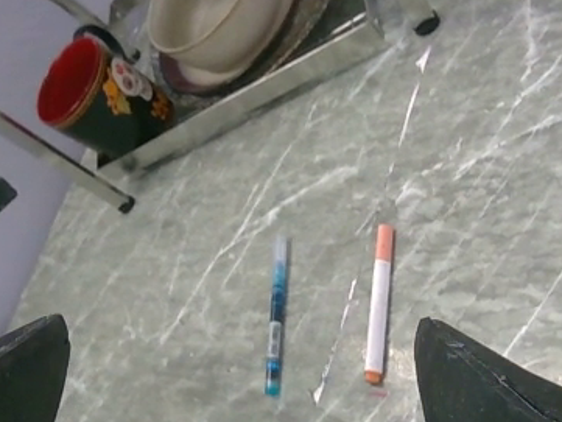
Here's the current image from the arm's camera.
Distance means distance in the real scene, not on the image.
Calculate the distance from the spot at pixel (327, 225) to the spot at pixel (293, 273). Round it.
0.05 metres.

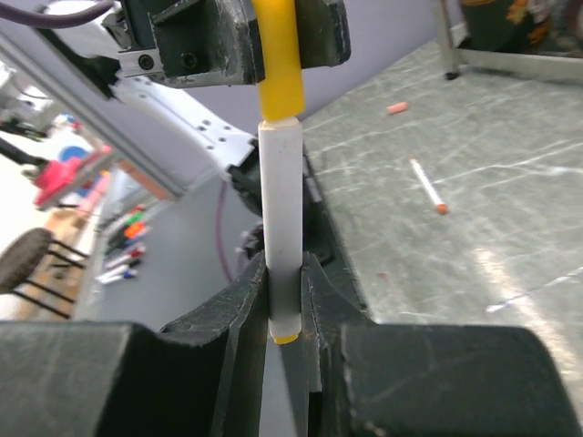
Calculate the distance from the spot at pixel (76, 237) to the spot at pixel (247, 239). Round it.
2.04 metres.

